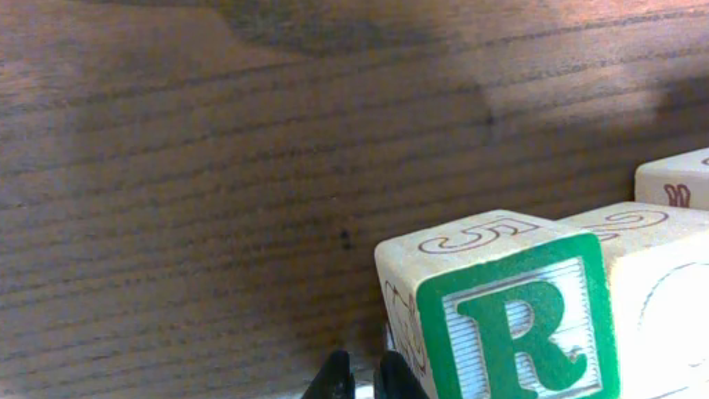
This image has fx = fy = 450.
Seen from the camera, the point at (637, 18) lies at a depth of 9.5 centimetres.
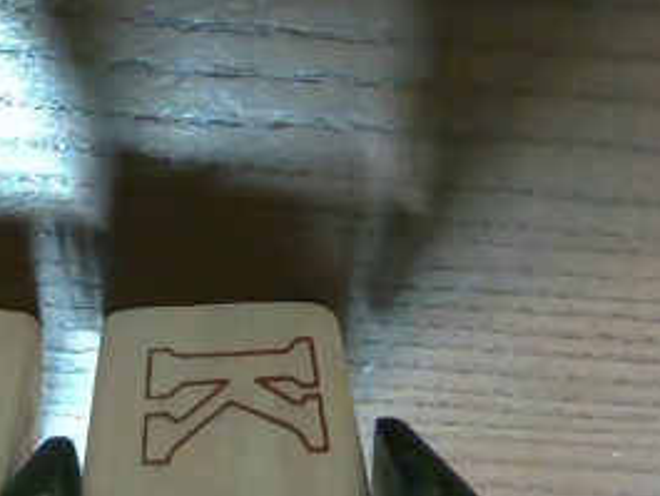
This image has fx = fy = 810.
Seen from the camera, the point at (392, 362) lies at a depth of 11.4 centimetres.
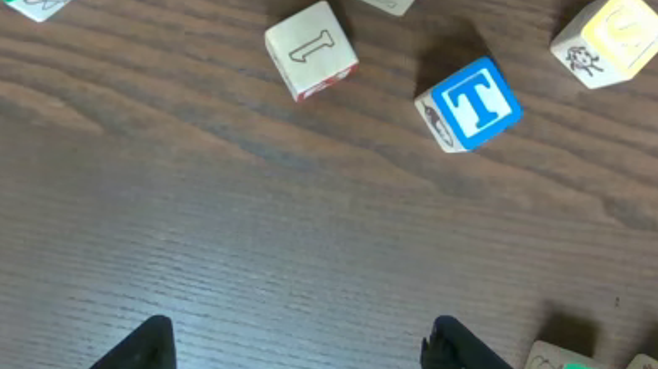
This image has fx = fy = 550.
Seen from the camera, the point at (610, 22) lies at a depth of 23.4 centimetres.
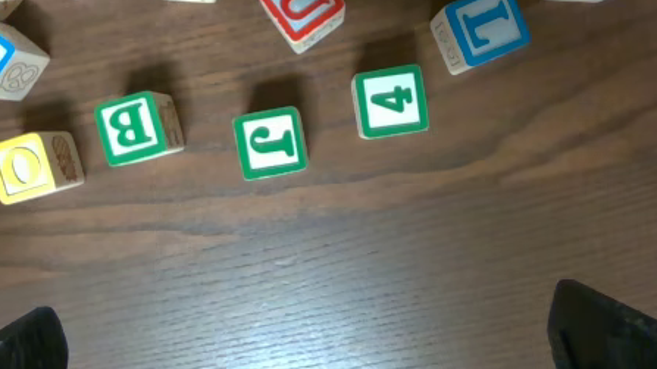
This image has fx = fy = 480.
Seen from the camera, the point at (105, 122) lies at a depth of 21.7 centimetres.
